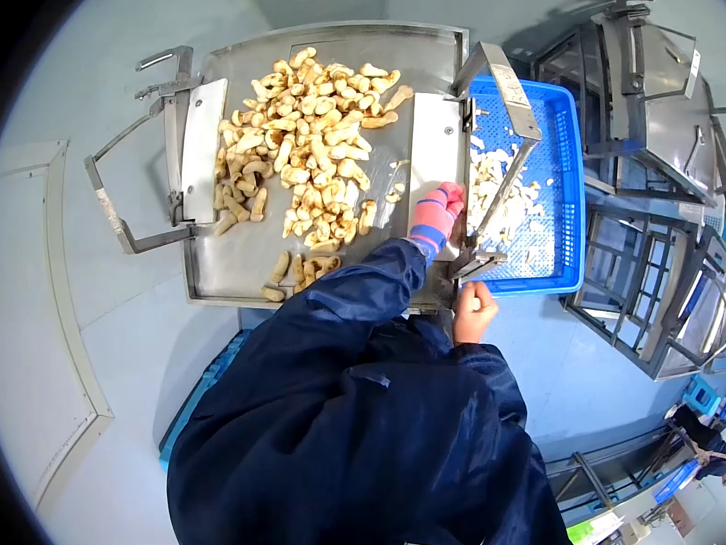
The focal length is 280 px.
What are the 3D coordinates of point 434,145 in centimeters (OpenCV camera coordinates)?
(12.0, -23.0, 46.0)

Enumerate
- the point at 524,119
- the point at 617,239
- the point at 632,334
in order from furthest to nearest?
the point at 617,239 > the point at 632,334 > the point at 524,119

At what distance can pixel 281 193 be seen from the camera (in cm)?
52.1

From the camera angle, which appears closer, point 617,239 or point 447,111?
point 447,111

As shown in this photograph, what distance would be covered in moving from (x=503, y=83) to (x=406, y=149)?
26.4 cm

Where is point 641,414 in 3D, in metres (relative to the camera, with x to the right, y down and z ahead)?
(2.547, 1.315, 1.390)

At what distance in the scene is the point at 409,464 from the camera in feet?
0.51

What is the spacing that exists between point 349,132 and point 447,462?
0.48 metres

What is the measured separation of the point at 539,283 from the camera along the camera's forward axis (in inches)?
26.76

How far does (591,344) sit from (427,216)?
1.66 metres

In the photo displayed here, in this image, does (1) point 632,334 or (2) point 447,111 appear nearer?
(2) point 447,111

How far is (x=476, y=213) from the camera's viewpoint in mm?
694

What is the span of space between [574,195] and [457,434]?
0.74m

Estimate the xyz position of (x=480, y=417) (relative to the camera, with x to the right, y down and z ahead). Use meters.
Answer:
(0.101, 0.129, 0.212)

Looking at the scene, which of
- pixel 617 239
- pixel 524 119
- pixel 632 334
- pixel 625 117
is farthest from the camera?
pixel 617 239

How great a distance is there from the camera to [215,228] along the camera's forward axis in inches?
20.52

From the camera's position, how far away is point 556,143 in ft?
2.06

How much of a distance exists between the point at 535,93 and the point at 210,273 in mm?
951

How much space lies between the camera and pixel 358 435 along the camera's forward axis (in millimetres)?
167

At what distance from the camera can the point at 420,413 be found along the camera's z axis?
19.7cm

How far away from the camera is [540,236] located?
694 mm

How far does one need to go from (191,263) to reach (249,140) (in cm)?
30.1

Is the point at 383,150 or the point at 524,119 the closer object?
the point at 524,119
